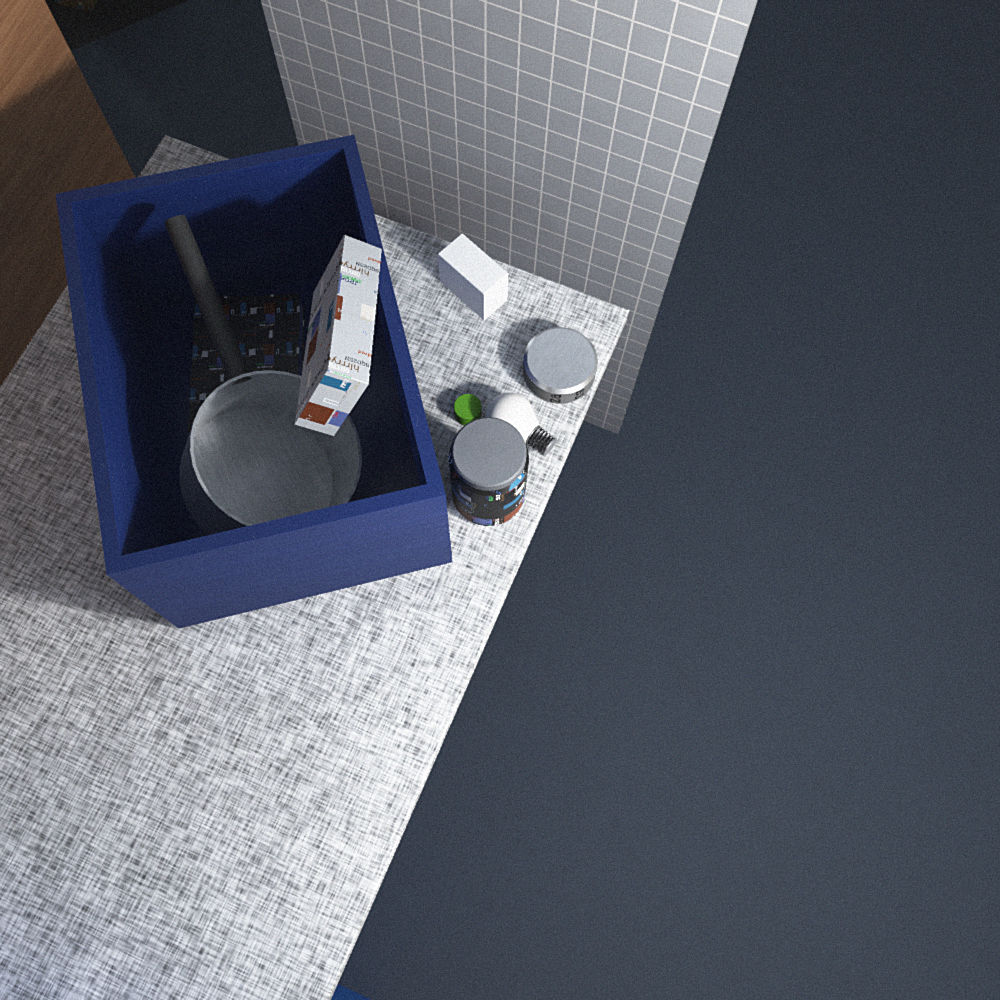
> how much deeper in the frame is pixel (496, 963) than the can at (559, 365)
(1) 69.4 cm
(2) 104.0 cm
(1) 69.4 cm
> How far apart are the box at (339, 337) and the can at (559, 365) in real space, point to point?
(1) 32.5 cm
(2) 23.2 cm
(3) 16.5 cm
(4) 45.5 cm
(1) 32.5 cm
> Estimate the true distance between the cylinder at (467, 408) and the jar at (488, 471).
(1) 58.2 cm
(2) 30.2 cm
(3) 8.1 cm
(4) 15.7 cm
(4) 15.7 cm
